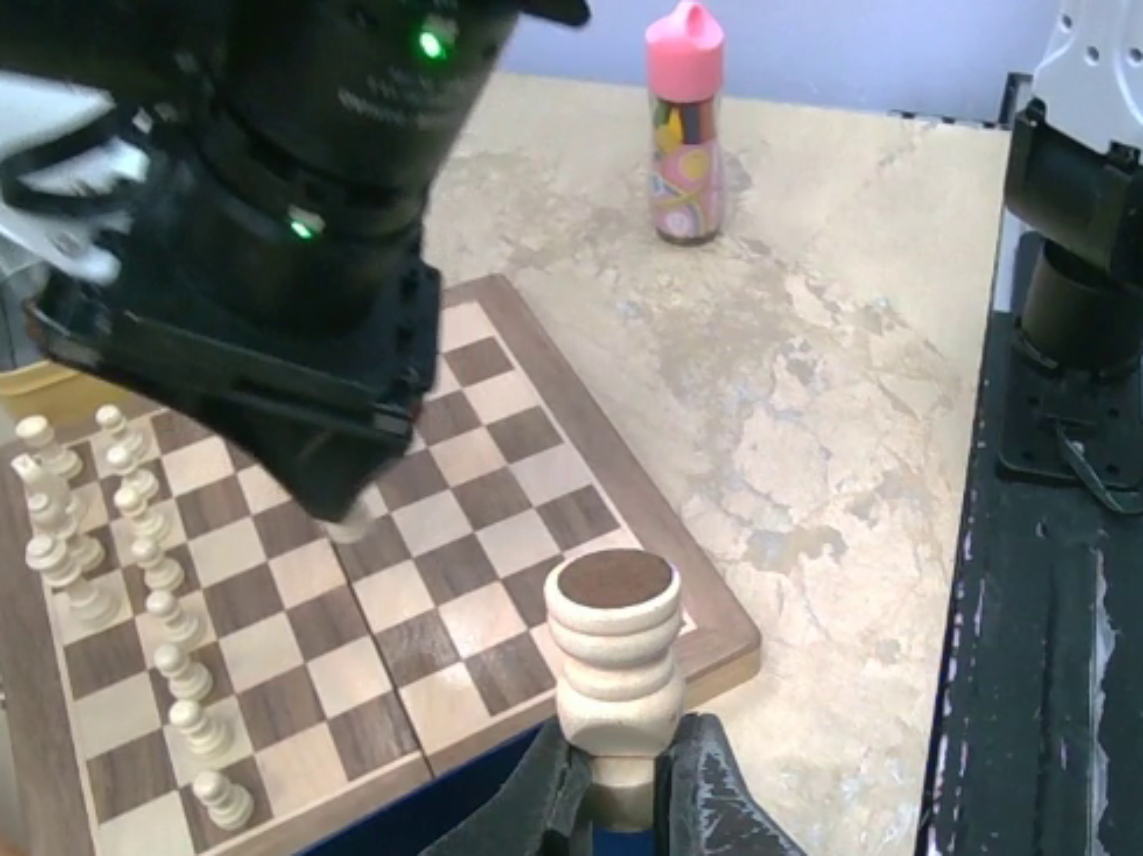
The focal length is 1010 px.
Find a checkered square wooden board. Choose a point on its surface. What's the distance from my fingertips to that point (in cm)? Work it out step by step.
Where the fingertips would meet: pixel (645, 739), depth ≈ 14.8 cm
Checkered square wooden board: pixel (376, 654), depth ≈ 41.6 cm
Forward = object depth - fingertip depth = 41.6 - 14.8 = 26.8 cm
Right of the fingertips ≈ -12.6 cm
Down from the fingertips ≈ 1.0 cm
Total distance = sqrt(forward^2 + right^2 + down^2) = sqrt(26.8^2 + (-12.6)^2 + 1.0^2) = 29.6 cm
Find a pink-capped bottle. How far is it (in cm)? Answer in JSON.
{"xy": [679, 208], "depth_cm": 60.3}
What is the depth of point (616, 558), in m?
0.126
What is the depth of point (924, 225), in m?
0.634
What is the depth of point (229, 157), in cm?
22.4
